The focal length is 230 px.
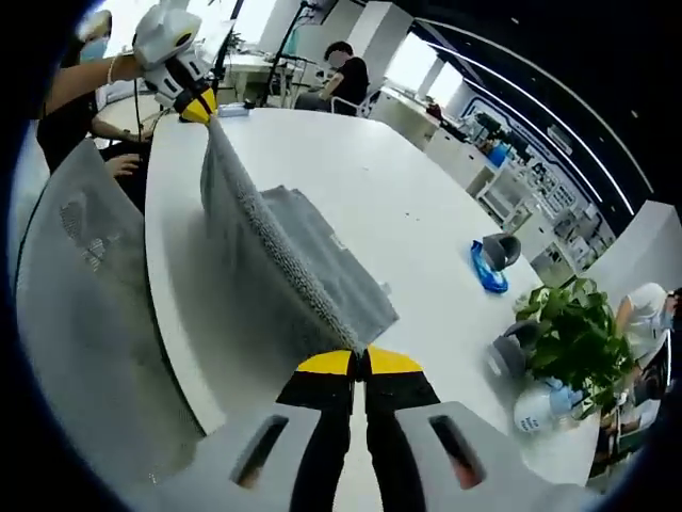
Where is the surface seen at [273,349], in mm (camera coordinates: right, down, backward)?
(-100, 127, -253)

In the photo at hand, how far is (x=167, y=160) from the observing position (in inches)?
14.46

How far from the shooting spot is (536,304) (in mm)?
417

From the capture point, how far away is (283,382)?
0.23 metres

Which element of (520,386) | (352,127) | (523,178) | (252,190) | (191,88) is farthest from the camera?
(523,178)

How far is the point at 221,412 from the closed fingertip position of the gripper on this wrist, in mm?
213

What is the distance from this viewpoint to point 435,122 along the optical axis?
2729mm

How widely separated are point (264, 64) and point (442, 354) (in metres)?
2.63

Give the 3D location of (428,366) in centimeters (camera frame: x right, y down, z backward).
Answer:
(12.7, 19.5, -32.3)

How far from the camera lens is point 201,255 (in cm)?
28.6

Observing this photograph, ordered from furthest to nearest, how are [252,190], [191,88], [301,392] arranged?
[191,88], [252,190], [301,392]

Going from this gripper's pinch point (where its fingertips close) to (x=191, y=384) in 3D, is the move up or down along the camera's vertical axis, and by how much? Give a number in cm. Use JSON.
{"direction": "down", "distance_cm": 10.3}

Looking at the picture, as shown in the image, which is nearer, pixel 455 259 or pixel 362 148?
pixel 455 259

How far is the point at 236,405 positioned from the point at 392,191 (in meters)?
0.63

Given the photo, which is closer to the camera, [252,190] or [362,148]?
[252,190]

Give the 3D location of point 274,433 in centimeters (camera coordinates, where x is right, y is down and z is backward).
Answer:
(-2.3, 5.4, -4.6)

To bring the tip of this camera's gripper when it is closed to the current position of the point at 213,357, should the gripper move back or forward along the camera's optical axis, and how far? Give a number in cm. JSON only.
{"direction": "forward", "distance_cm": 8.4}

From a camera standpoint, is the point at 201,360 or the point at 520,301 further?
the point at 520,301

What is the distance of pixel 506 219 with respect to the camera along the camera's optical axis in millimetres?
2163

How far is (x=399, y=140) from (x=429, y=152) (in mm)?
1918

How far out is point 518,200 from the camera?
82.69 inches

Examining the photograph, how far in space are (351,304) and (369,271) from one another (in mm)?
85

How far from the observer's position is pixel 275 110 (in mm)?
753

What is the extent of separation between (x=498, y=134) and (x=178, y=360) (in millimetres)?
6488

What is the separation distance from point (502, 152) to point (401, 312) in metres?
3.59

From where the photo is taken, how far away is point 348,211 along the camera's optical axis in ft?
1.62

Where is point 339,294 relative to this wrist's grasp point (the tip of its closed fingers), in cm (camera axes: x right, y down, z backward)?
(-3.2, 1.6, -21.8)
